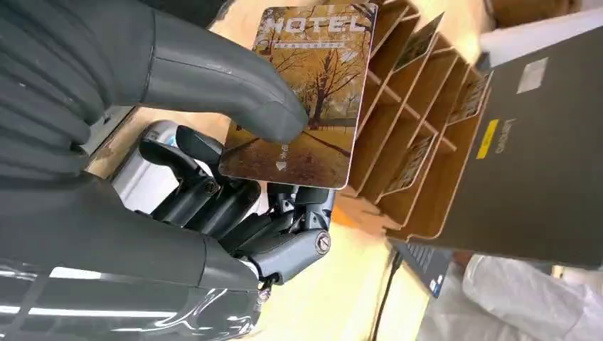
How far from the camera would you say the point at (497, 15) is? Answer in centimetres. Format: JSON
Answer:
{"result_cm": 79.6}
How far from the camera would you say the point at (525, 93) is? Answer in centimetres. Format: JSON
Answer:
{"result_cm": 42.9}
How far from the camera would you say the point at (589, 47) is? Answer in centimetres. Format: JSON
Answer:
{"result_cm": 39.2}
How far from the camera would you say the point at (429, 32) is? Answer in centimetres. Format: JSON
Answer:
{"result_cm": 27.4}
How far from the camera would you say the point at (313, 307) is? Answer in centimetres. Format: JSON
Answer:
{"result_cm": 38.2}
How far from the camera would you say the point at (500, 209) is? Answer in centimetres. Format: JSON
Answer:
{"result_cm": 35.7}
